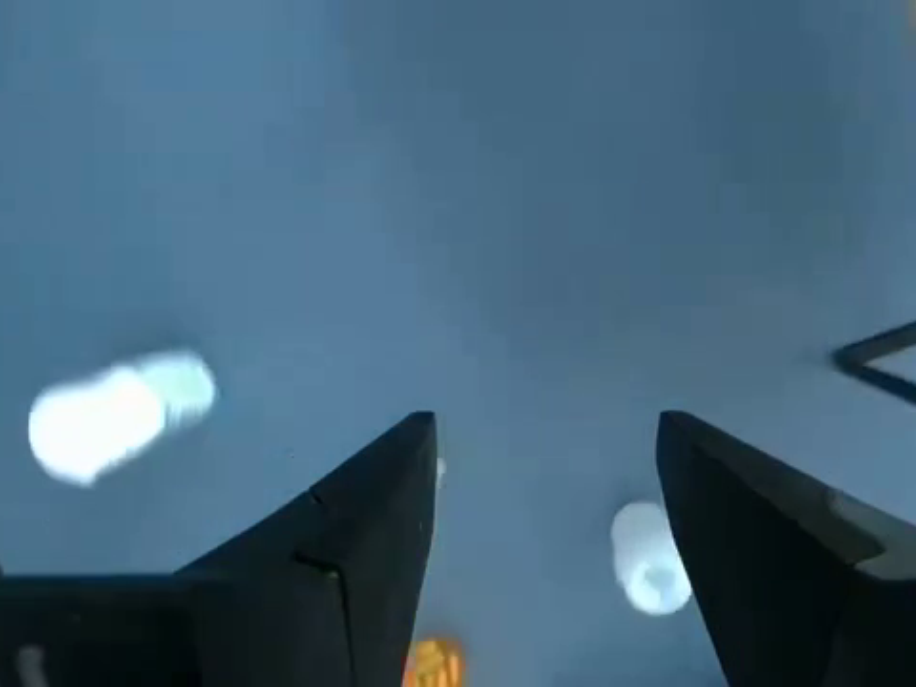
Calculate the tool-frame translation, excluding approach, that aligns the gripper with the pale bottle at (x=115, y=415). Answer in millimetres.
left 187 mm, then down 74 mm

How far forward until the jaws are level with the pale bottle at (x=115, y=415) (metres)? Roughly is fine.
~0.15 m

